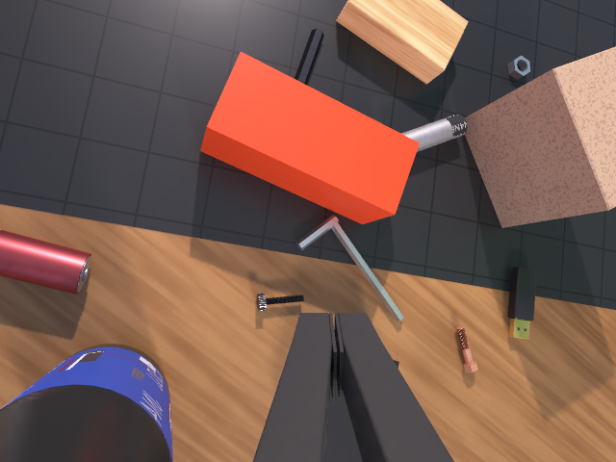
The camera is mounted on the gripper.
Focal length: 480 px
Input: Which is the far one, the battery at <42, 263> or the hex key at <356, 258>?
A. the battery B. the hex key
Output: B
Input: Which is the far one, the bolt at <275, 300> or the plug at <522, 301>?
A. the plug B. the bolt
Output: A
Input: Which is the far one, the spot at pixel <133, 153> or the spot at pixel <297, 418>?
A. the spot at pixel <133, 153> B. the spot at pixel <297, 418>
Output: A
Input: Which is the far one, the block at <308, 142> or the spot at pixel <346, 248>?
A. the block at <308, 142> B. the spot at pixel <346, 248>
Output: B
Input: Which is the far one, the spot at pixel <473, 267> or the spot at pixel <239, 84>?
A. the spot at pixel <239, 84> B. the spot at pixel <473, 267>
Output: B
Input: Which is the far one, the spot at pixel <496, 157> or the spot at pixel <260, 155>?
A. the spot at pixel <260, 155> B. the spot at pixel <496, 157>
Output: B
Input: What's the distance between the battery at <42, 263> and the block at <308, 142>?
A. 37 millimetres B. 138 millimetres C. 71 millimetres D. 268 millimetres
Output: B
